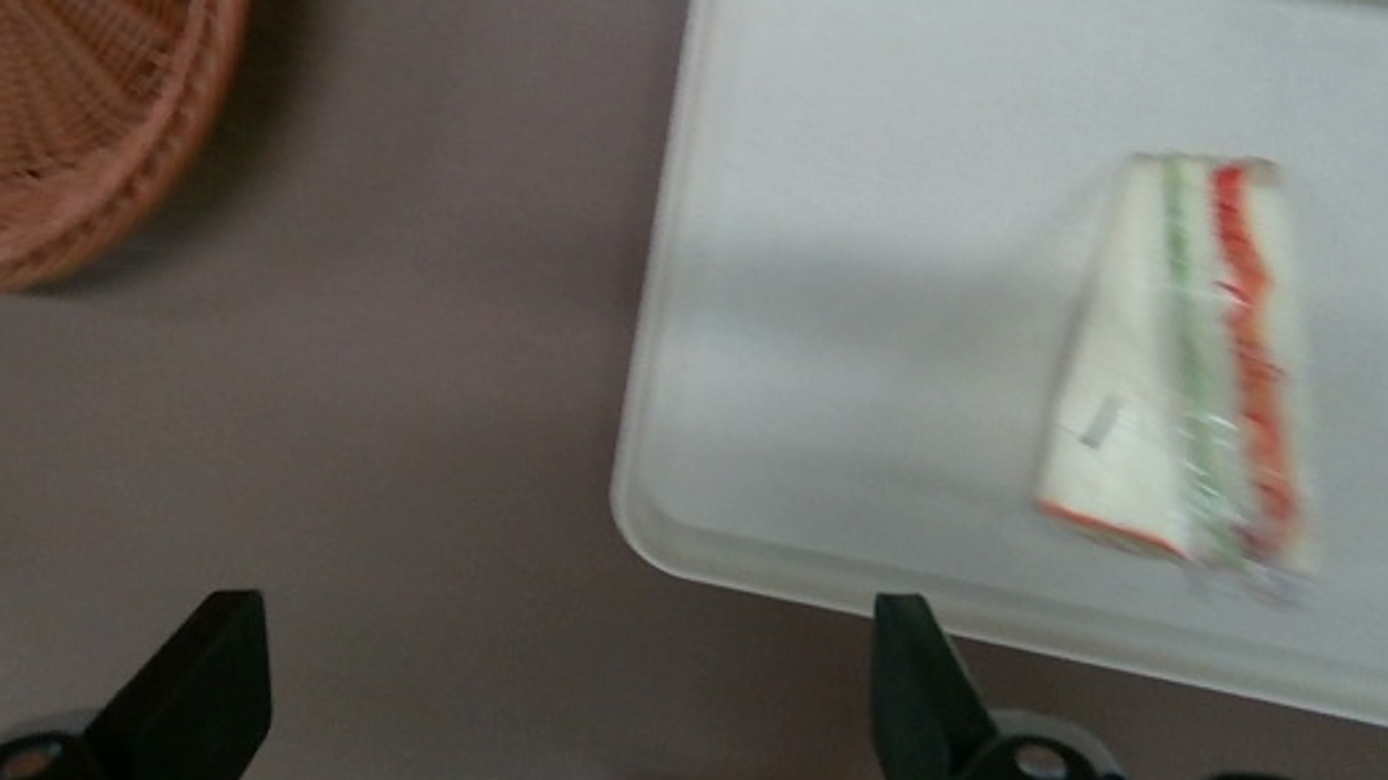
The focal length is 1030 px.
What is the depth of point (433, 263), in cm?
41.5
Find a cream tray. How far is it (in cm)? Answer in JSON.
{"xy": [861, 261], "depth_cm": 38.8}
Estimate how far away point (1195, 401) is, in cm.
38.0
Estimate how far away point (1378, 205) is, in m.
0.355
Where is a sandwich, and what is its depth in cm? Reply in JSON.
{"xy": [1182, 370], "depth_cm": 37.8}
